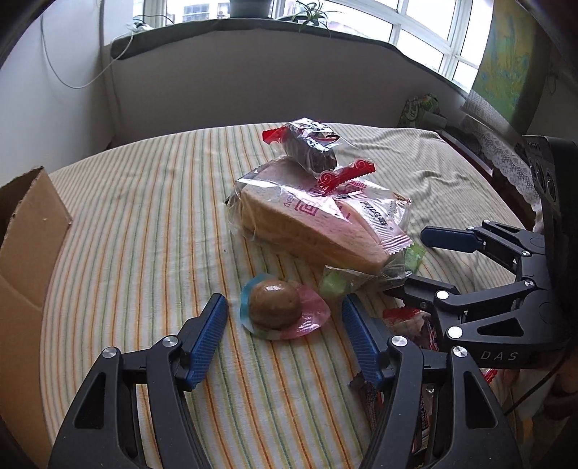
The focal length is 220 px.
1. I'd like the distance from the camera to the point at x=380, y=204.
12.7cm.
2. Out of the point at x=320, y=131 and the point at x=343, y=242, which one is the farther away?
The point at x=320, y=131.
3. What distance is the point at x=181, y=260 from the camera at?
13.3cm.
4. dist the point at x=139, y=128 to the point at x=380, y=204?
72.4cm.
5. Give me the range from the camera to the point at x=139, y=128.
52.1cm.
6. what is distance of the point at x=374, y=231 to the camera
10.1cm.
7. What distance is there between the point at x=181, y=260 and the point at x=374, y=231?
11.6cm.
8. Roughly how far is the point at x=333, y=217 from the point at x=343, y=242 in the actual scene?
1.4cm.
